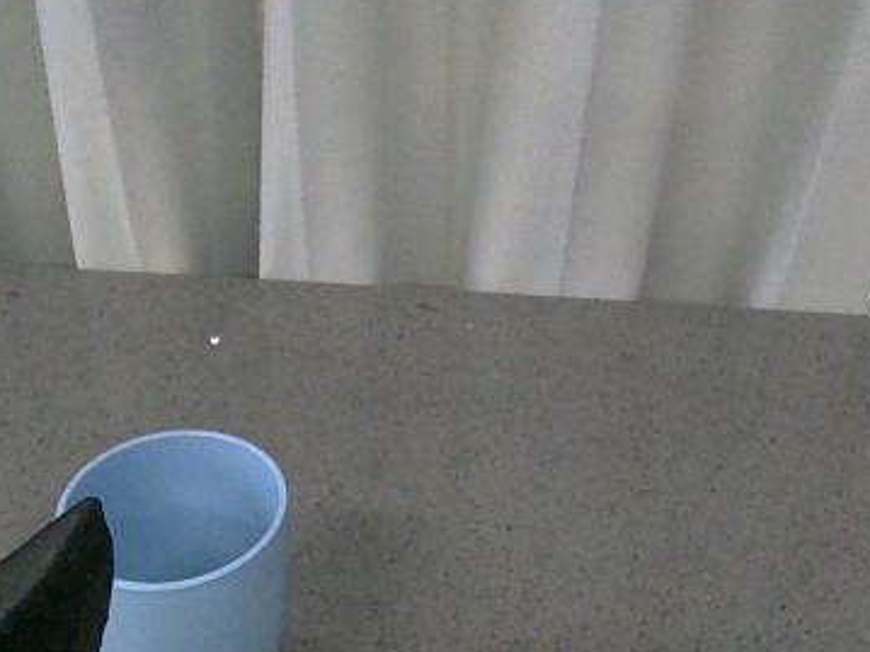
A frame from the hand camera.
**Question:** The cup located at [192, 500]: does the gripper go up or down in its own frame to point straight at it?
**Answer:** Down.

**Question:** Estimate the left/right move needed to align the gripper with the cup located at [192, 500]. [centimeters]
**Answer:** Left 9.7 centimeters.

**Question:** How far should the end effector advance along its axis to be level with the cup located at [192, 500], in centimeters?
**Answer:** 22.2 centimeters.

